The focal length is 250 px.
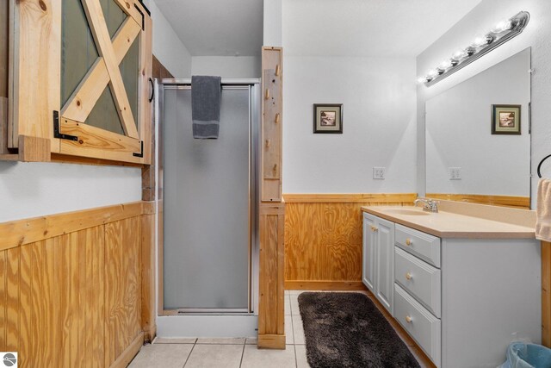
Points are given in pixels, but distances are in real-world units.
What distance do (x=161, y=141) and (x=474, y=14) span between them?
2574 mm

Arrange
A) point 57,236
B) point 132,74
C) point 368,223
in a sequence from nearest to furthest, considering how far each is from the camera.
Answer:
point 57,236 < point 132,74 < point 368,223

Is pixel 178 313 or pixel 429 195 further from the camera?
pixel 429 195

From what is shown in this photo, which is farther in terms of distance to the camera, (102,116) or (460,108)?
(460,108)

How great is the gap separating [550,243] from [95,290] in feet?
7.76

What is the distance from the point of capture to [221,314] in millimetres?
1805

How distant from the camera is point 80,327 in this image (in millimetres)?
1174

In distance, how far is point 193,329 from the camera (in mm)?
1778

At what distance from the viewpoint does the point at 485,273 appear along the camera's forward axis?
135 cm

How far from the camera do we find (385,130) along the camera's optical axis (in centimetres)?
270

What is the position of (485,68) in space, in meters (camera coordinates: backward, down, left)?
(-1.87, -0.86, -1.56)

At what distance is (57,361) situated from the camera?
105cm

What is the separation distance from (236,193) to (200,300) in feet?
2.67

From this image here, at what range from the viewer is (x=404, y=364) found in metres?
1.56

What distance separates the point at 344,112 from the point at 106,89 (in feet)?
7.04

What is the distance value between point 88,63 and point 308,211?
6.97 feet

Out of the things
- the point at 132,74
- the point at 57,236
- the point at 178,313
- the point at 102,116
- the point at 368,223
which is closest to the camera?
the point at 57,236

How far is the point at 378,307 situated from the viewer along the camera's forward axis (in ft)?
7.43

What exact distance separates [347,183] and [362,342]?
1466mm

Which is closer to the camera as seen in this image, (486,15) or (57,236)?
(57,236)

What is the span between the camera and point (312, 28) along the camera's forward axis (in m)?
2.21

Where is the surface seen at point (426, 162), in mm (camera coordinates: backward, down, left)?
(-2541, -217, -1526)

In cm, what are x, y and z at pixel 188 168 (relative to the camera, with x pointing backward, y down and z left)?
(-181, -11, 63)
